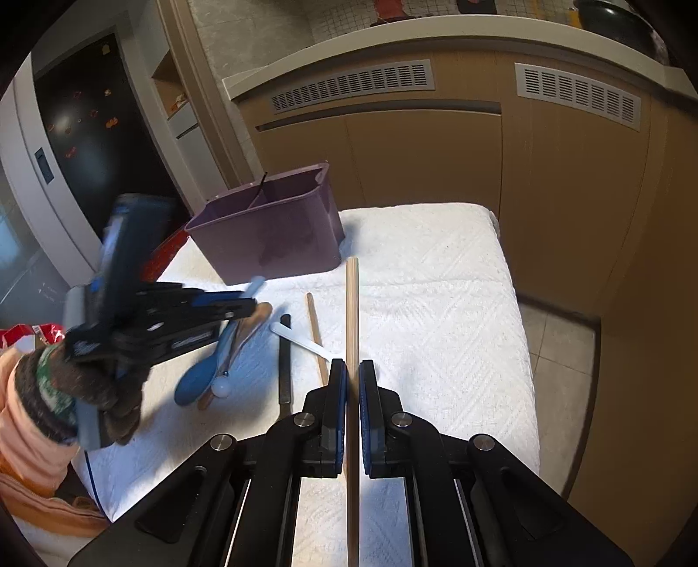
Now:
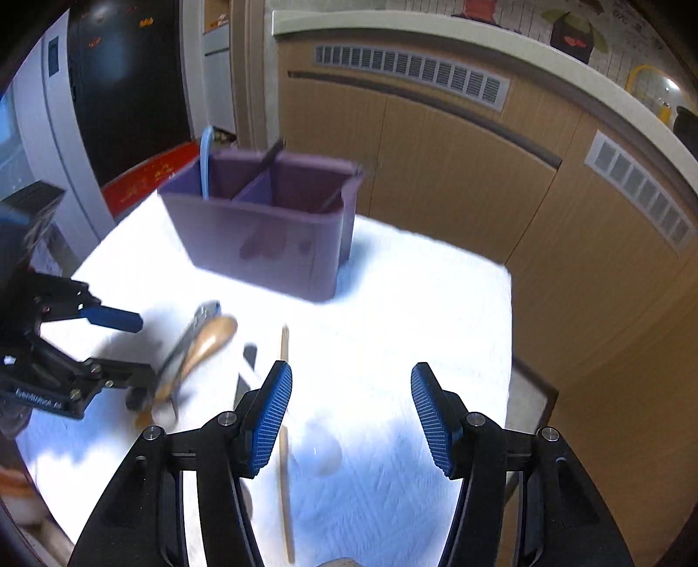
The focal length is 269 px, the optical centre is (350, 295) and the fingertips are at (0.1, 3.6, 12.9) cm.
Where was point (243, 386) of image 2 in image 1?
[284, 341]
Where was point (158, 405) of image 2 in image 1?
[216, 382]
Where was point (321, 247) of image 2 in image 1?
[318, 231]
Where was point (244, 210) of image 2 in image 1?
[254, 210]
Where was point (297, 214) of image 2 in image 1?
[290, 198]
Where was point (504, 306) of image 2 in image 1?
[485, 228]
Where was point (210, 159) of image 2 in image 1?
[217, 200]
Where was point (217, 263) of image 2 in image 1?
[243, 275]
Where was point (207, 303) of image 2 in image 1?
[244, 301]
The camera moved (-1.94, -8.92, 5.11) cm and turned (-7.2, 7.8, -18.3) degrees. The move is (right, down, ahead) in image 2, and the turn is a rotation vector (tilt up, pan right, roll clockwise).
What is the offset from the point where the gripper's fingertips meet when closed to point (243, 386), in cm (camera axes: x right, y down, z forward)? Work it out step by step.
In image 1: (284, 341)
Lens distortion: too large to triangulate
Depth by eye ≈ 20.5 cm
Right of the camera ≈ -9.0 cm
Down from the camera ≈ 7.6 cm
Offset = (right, down, depth) − fingertips = (-9.0, 7.6, 20.5) − (0.1, 3.6, 12.9) = (-9.1, 4.0, 7.6) cm
Between the fingers? no
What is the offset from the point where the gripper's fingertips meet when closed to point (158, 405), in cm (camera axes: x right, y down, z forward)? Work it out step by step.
In image 1: (216, 382)
Lens distortion: too large to triangulate
Depth by eye ≈ 17.2 cm
Right of the camera ≈ -16.4 cm
Down from the camera ≈ 9.4 cm
Offset = (right, down, depth) − fingertips = (-16.4, 9.4, 17.2) − (0.1, 3.6, 12.9) = (-16.5, 5.8, 4.3) cm
Between the fingers? no
